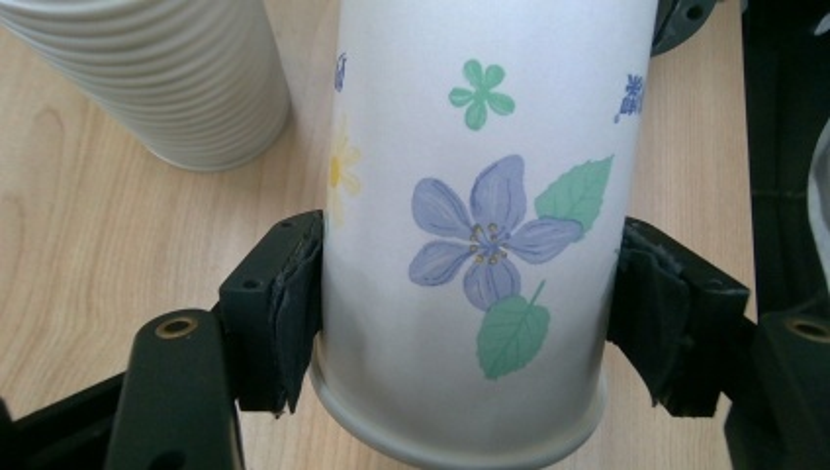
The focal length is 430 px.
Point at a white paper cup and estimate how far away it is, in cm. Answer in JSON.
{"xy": [488, 104], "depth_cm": 6.3}
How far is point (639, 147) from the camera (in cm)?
22.0
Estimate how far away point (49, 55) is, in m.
0.117
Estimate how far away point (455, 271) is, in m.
0.068
